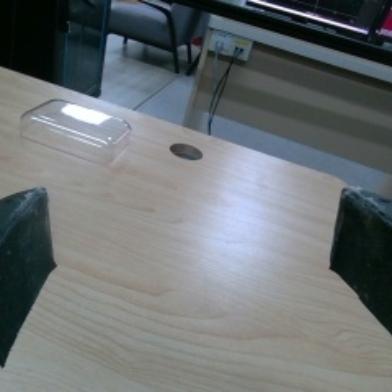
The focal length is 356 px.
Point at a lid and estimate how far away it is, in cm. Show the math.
Location: (76, 126)
Opposite edges: (25, 114), (126, 146)
Size in pixels = √((126 - 25)² + (146 - 114)²) = 106 px
Actual size ≈ 13.8 cm
Distance = focal length × actual size / size in pixels = 356 × 13.8 / 106 = 46.3 cm
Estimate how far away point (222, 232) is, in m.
0.374
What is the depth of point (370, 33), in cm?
121.0
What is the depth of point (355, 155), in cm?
137.3
